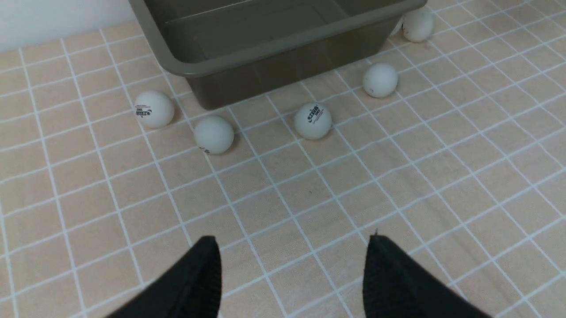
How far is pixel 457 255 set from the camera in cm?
37.0

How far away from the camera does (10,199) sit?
0.376 metres

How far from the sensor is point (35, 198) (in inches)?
14.89

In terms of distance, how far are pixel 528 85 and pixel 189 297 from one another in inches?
21.42

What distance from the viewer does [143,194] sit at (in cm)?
38.7

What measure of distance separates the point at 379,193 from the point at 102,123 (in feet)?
0.992

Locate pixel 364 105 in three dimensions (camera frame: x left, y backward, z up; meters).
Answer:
(-0.093, -0.468, 0.069)

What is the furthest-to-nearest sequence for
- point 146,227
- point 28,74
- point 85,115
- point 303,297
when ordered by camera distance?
point 28,74
point 85,115
point 146,227
point 303,297

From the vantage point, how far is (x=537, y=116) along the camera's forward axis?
47.3 centimetres

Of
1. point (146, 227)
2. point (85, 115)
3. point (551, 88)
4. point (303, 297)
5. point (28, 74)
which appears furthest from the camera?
point (551, 88)

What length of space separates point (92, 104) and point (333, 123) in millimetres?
270

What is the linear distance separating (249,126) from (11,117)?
0.255 metres

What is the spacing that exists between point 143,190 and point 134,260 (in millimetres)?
72

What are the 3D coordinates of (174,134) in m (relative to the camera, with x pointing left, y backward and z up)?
(0.118, -0.429, 0.031)

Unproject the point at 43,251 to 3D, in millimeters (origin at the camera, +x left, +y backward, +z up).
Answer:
(210, -350, -76)

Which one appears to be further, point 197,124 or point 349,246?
point 197,124

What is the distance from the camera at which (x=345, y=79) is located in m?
0.491

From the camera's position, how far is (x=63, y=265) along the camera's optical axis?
0.343m

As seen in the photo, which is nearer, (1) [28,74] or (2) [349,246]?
(2) [349,246]

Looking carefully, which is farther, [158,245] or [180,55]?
[180,55]

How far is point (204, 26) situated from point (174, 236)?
0.303 meters

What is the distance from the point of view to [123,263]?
1.139 ft

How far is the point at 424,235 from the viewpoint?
379 millimetres
